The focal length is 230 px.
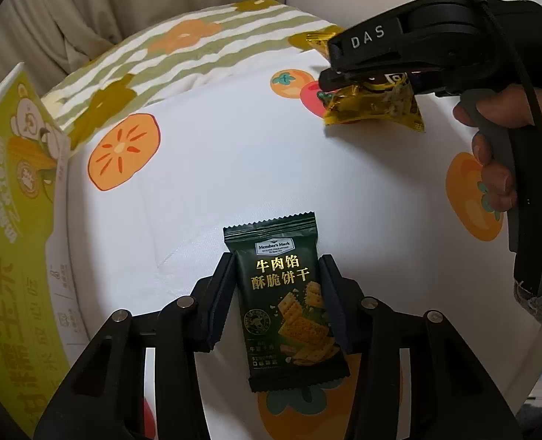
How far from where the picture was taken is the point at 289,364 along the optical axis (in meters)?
0.097

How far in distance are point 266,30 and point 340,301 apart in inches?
31.07

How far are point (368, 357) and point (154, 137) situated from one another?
0.646 ft

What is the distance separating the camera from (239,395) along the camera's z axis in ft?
0.314

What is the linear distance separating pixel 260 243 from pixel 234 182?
4.6 cm

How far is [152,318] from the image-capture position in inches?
2.97

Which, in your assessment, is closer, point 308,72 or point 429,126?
point 429,126

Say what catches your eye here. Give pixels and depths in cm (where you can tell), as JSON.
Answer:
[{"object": "green cracker packet", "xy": [285, 302], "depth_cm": 10.9}, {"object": "yellow-green carton", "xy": [15, 235]}, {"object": "fruit-print cloth", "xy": [211, 169], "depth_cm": 14.8}]

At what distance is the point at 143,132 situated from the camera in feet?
0.542

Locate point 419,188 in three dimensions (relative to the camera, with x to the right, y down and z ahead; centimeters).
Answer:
(10.8, -2.1, 13.9)

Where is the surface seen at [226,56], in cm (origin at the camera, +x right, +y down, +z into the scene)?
(-12.8, -44.7, 50.1)

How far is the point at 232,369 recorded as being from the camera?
10.1 cm

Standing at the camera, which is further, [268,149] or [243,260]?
[268,149]

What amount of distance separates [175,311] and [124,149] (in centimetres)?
15.4

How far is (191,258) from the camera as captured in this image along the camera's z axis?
126 millimetres

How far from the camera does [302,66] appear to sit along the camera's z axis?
7.63 inches

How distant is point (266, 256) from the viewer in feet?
0.391
